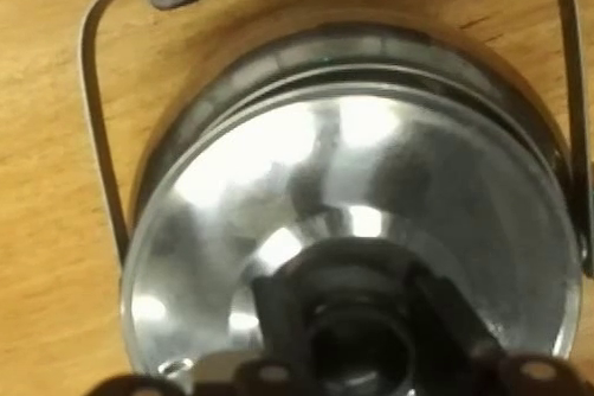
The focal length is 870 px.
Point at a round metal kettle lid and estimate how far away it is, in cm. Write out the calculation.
Pixel: (352, 164)
Endpoints: (134, 234), (568, 209)
Span in pixels = sqrt((568 - 134)**2 + (234 - 209)**2) = 435 px
True span ~ 8.8 cm
Distance = focal length * true span / span in pixels = 870 * 8.8 / 435 = 17.6 cm
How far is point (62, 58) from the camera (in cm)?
26.1
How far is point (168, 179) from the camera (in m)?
0.176
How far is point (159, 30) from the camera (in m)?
0.256
